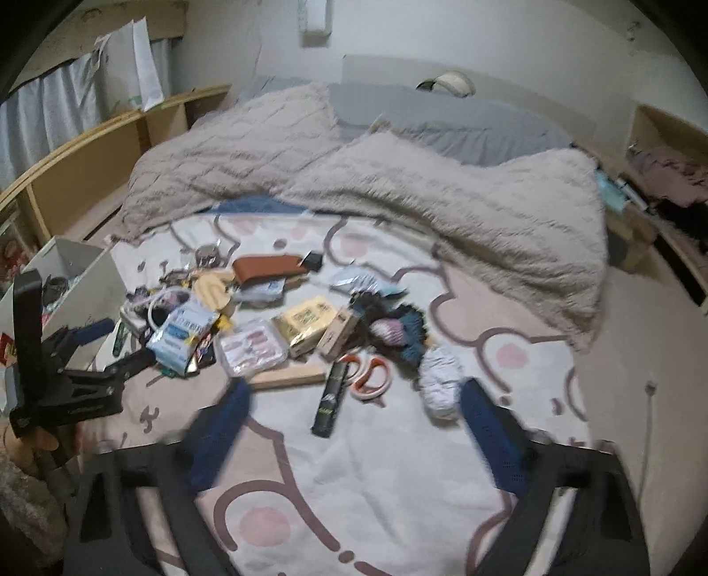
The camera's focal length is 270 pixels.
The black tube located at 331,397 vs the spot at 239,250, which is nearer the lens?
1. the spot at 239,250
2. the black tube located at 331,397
2
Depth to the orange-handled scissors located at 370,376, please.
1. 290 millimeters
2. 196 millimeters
1
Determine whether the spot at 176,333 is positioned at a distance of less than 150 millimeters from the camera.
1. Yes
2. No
2
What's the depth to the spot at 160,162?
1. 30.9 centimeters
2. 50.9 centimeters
2
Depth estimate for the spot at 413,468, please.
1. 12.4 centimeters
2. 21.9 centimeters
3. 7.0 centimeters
2
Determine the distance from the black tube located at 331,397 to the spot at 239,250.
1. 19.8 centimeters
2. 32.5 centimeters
2
